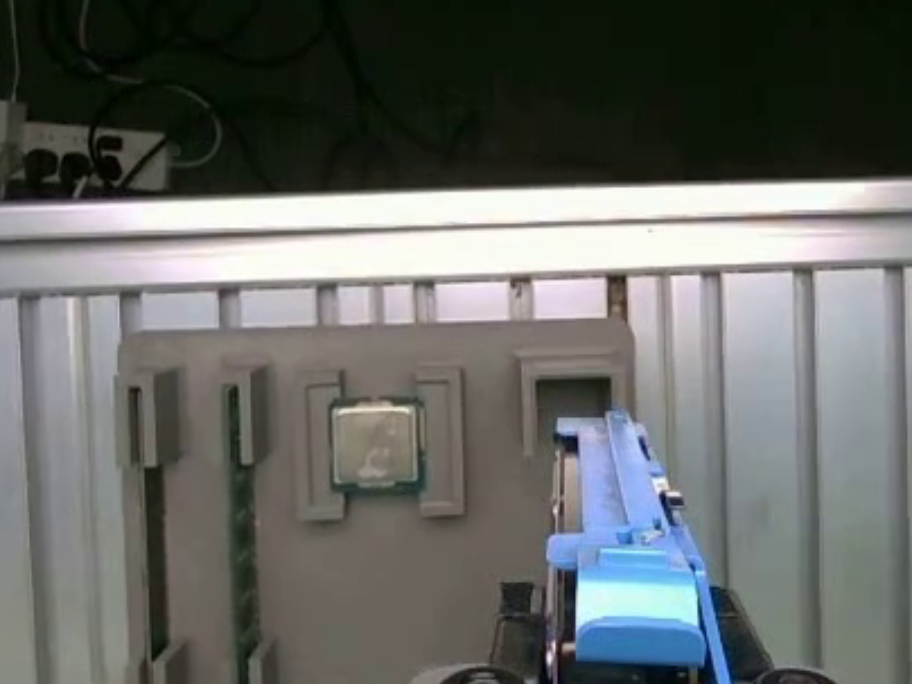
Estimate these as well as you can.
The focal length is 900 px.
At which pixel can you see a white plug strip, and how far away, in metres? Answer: [75, 141], 1.14 m
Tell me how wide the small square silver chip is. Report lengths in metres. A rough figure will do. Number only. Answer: 0.03
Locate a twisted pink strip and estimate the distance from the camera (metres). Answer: twisted pink strip not visible
